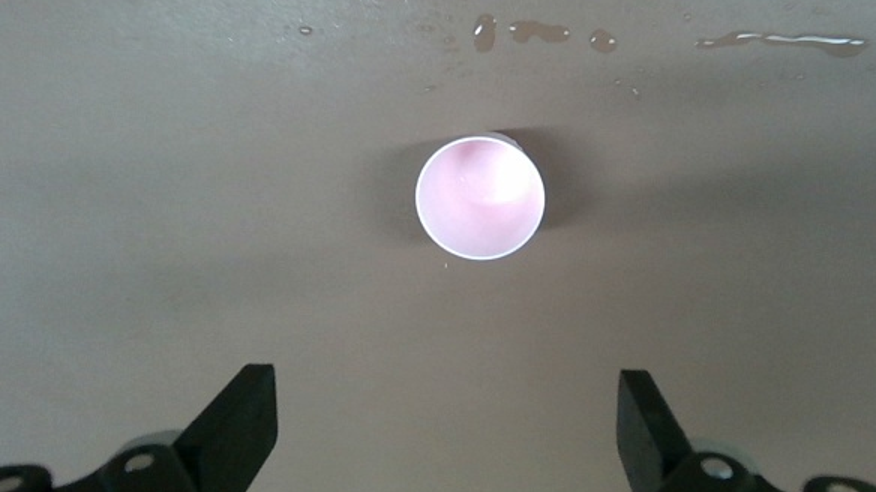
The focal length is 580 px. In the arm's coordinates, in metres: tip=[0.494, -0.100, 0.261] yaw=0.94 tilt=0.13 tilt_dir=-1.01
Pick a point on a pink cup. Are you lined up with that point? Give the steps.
Pink cup: at (482, 198)
Spot straight below the gripper: (487, 190)
Offset right in the picture ≈ -0.004 m
Offset up in the picture ≈ -0.006 m
Picture right, in the arm's axes = (cos(yaw), sin(yaw)) = (cos(0.94), sin(0.94)) = (0.590, 0.808)
Picture up, in the arm's axes = (-sin(yaw), cos(yaw)) = (-0.808, 0.590)
Move = offset right × picture right + offset up × picture up = -0.004 × (0.590, 0.808) + (-0.006) × (-0.808, 0.590) = (0.002, -0.007) m
New position = tip + move = (0.494, -0.100) + (0.002, -0.007) = (0.496, -0.107) m
Length of the move = √(0.002² + (-0.007)²) = 0.007 m
Lined up (within 0.02 m)? 0.007 < 0.02, so yes
